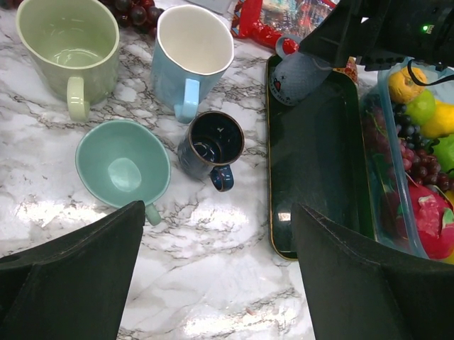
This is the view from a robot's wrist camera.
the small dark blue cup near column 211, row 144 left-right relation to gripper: Left
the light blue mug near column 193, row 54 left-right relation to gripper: Left
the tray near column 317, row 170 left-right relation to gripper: Right
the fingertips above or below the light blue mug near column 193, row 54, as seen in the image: Below
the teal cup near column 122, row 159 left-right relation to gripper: Left
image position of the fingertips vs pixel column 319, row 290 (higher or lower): Higher
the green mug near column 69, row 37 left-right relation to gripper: Left
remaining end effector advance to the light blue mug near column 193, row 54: 206 millimetres
